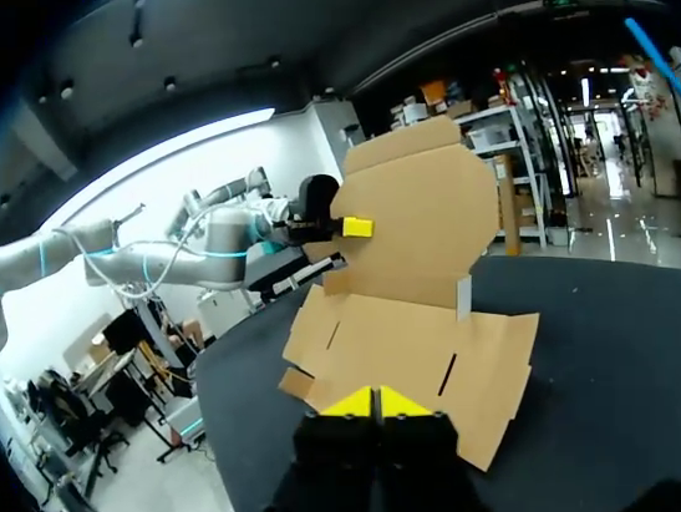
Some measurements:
What's the distance to the surface at (x=207, y=327) from the camera position? Tell me briefly. That's 2.74 m.
Check whether the surface at (x=457, y=239) lies at a greater depth than the surface at (x=181, y=436). Reply YES or NO. NO
Is the surface at (x=187, y=299) farther from the camera than the surface at (x=193, y=359)? Reply YES or NO. YES
